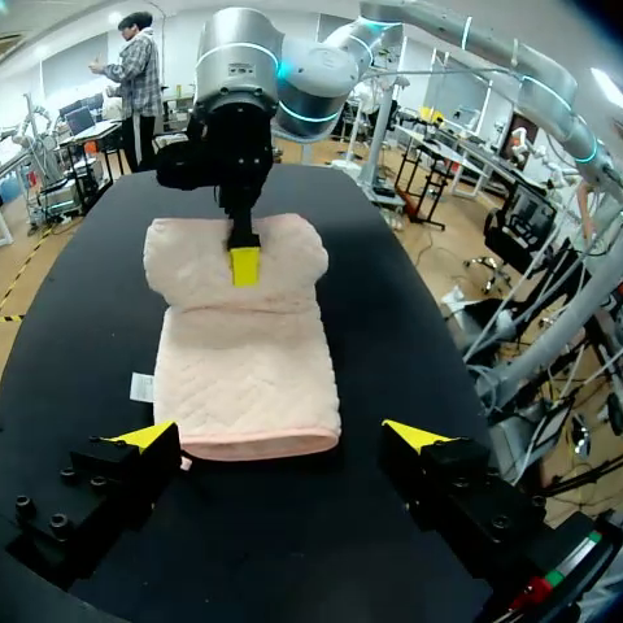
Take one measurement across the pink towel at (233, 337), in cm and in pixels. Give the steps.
Actual size ~ 17.1 cm
Opposite edges: (160, 342), (322, 331)
Size in the image = sqrt((322 - 160)**2 + (342 - 331)**2) = 162 px
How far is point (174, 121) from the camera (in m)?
2.65
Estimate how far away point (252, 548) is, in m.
0.18
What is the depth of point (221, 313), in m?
0.29
